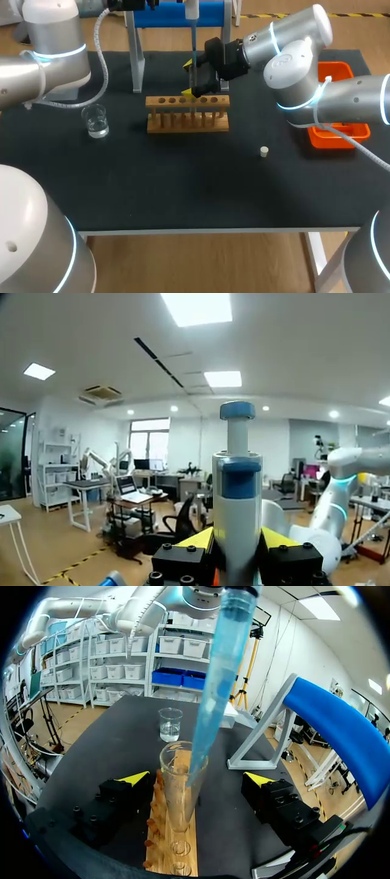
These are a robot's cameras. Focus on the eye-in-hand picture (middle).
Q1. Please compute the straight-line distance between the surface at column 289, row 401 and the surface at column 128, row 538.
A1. 400.5 centimeters

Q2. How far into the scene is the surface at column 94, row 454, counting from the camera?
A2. 241.7 centimeters

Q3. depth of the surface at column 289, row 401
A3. 363.1 centimeters

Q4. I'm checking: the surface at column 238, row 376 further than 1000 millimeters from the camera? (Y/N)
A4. Y

